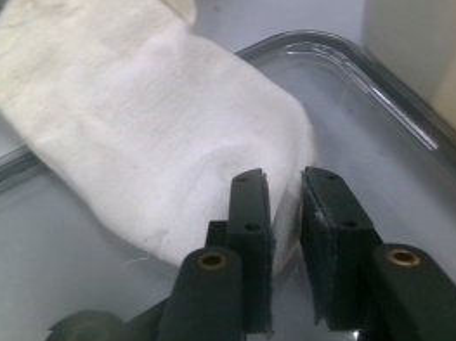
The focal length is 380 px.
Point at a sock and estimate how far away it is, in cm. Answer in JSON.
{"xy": [134, 118], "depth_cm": 12.7}
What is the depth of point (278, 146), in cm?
11.1
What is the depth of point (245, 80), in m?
0.13
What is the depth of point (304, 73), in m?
0.16
